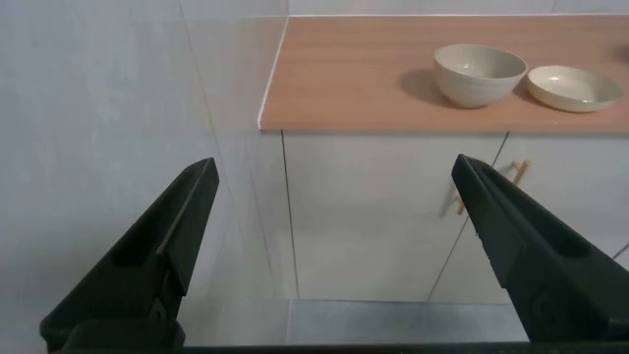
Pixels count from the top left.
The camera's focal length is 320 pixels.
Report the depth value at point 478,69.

around 58.7 centimetres

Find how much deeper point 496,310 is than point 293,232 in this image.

around 30.8 centimetres

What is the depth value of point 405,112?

around 52.4 centimetres

